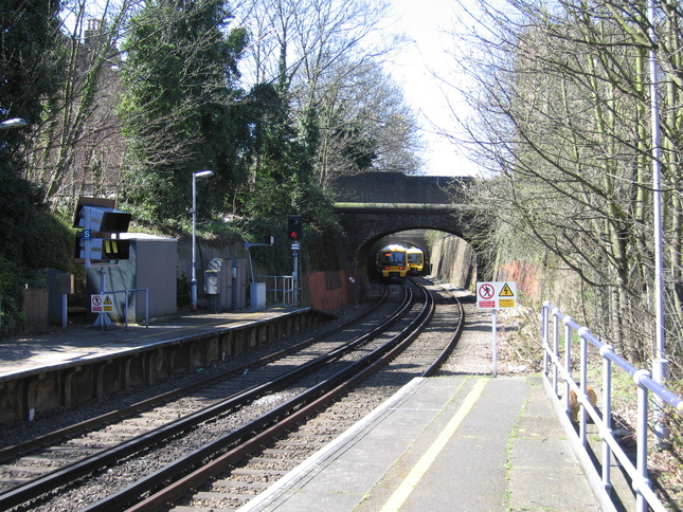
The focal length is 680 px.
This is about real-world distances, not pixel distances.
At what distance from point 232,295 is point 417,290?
30.3m

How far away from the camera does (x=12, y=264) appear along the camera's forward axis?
14562 millimetres

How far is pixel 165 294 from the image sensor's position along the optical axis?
1873 cm

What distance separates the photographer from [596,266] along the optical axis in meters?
10.8

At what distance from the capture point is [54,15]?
17375mm

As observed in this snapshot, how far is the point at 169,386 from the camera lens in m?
13.1

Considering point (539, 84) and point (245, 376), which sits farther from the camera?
point (245, 376)

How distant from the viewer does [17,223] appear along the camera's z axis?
51.8 ft

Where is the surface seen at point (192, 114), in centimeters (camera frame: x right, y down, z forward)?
(-522, -495, 2366)

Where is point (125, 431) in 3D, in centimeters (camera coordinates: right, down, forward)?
(-294, 239, 922)

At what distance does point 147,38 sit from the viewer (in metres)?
21.4

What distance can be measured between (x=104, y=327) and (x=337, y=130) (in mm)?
29602

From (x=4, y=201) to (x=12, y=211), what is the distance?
1.19 feet

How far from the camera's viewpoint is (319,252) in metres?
35.6

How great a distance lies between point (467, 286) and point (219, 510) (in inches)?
1866

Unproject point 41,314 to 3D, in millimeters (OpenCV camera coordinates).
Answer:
(-6498, 1274, 14664)

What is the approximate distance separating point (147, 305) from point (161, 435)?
8.90 m

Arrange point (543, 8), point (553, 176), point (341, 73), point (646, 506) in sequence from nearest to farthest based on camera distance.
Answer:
point (646, 506) → point (543, 8) → point (553, 176) → point (341, 73)

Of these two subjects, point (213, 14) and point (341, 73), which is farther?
point (341, 73)

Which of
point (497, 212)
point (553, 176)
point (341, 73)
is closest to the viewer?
point (553, 176)

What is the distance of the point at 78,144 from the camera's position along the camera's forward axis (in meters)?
20.9

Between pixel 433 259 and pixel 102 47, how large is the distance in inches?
2432

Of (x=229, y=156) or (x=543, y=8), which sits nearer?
(x=543, y=8)
